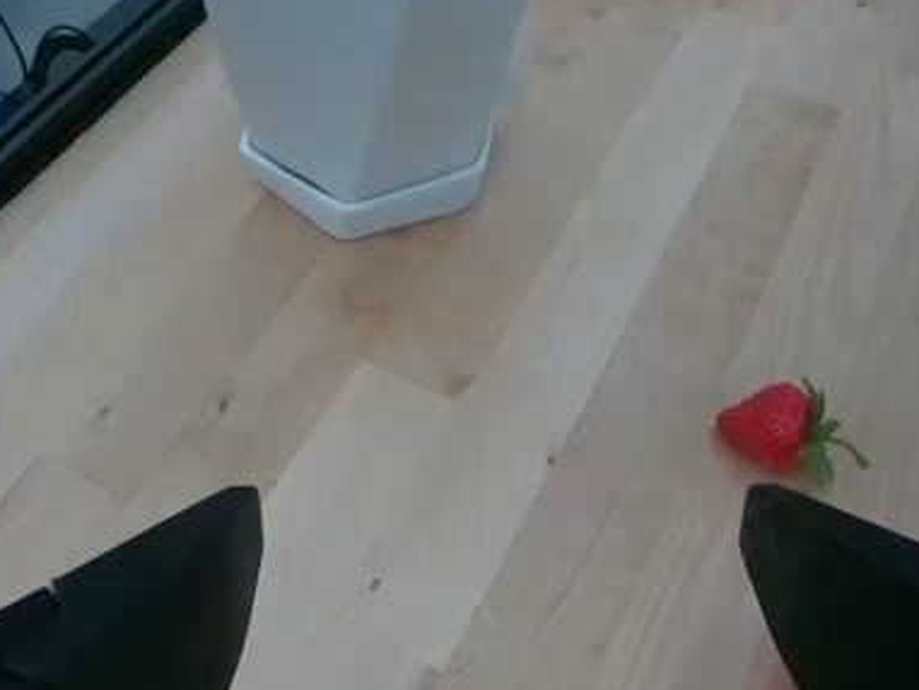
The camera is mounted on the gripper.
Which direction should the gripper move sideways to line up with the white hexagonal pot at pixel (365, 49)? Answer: Left
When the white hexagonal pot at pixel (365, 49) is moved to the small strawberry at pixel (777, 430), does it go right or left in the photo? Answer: Right
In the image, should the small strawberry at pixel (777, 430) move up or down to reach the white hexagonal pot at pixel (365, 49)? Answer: Up
